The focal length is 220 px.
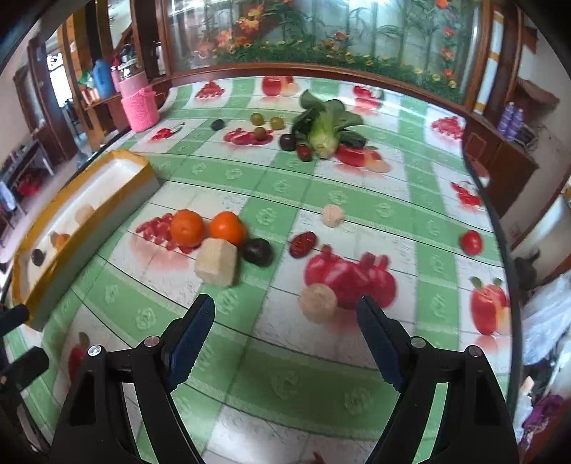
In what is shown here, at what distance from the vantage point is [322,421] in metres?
0.117

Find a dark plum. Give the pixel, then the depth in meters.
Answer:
[258,252], 0.183 meters

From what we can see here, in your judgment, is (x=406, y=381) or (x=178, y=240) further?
(x=178, y=240)

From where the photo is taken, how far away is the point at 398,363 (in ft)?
0.204

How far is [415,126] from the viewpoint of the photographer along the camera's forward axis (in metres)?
0.349

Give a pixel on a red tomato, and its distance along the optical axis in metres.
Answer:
(471, 242), 0.185 metres

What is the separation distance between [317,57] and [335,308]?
120.3 centimetres

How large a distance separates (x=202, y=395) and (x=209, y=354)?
0.116 feet

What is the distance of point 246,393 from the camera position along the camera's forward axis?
13.1cm

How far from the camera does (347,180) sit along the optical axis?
26.5cm

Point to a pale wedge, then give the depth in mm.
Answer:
(217, 262), 164 mm

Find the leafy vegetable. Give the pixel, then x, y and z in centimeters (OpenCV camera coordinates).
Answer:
(327, 130), at (6.1, -15.0, 27.7)

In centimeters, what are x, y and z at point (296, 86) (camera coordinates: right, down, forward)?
(2.8, -32.6, 39.2)

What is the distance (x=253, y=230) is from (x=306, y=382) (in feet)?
0.485

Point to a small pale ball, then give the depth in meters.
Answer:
[332,215], 0.214 meters

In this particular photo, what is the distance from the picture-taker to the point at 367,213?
0.233m

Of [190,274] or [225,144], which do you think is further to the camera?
[225,144]

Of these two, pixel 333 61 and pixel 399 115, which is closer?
pixel 399 115

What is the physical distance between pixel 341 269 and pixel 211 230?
0.396ft

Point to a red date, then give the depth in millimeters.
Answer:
[302,243], 194 millimeters

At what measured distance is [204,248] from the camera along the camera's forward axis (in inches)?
6.76

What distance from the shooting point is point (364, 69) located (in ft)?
2.659

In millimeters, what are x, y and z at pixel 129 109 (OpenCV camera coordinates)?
(-351, -292, 341)
